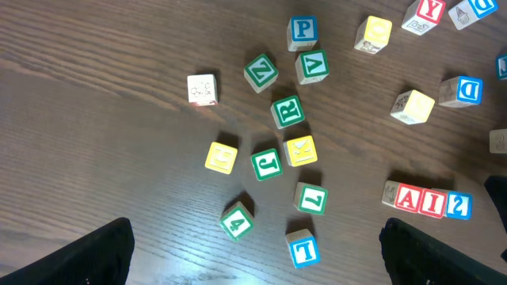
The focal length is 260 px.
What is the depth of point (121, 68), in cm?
31.8
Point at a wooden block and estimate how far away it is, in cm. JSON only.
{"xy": [302, 28], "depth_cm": 29.6}
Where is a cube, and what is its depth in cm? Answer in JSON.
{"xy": [261, 71], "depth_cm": 29.3}
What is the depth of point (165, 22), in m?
0.322
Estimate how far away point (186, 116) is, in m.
0.319
